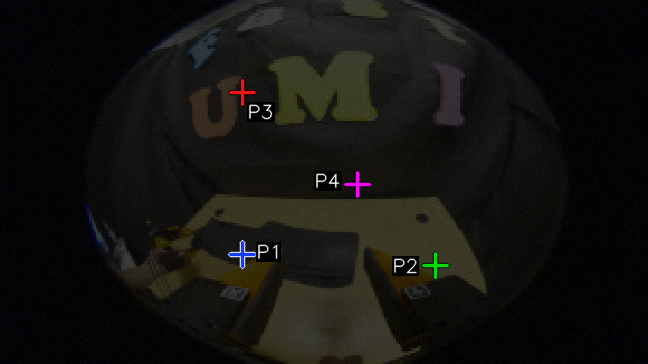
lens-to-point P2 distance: 354 millimetres.
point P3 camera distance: 487 millimetres.
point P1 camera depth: 424 millimetres.
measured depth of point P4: 654 millimetres.
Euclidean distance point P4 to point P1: 513 millimetres.
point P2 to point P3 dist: 960 millimetres.
